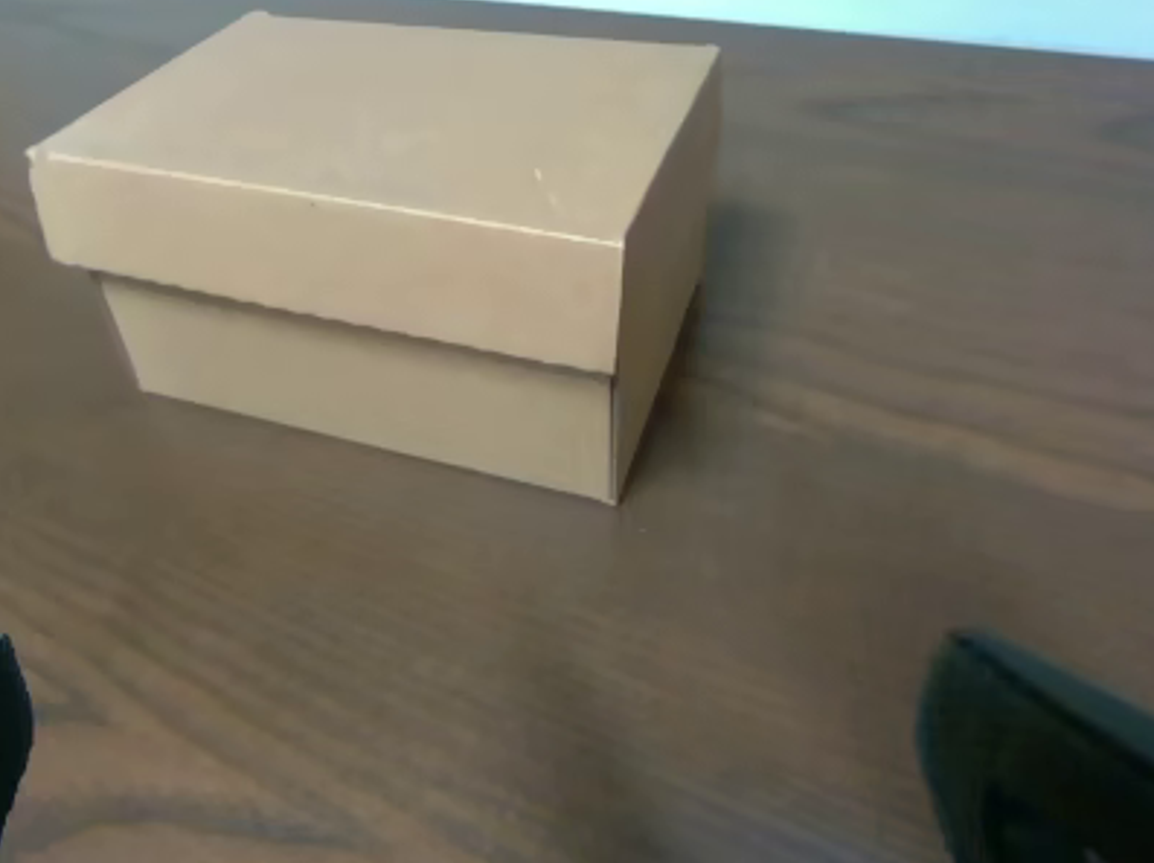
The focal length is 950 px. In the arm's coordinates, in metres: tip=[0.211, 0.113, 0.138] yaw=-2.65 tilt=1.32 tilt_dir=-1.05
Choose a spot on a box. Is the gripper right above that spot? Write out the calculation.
Box: pixel (373, 265)
Spot straight below the gripper: below the image
Error right in the image ≈ -0.033 m
Error up in the image ≈ 0.173 m
Image right, in the arm's axes = (cos(yaw), sin(yaw)) = (cos(-2.65), sin(-2.65)) = (-0.882, -0.472)
Image up, in the arm's axes = (-sin(yaw), cos(yaw)) = (0.472, -0.882)
Move = error right * image right + error up * image up = -0.033 * (-0.882, -0.472) + 0.173 * (0.472, -0.882) = (0.111, -0.137) m
Target = tip + move = (0.211, 0.113) + (0.111, -0.137) = (0.322, -0.024) m
Distance to move = sqrt(0.111^2 + (-0.137)^2) = 0.176 m
Lined up (within 0.02 m)? 0.176 >= 0.02, so no
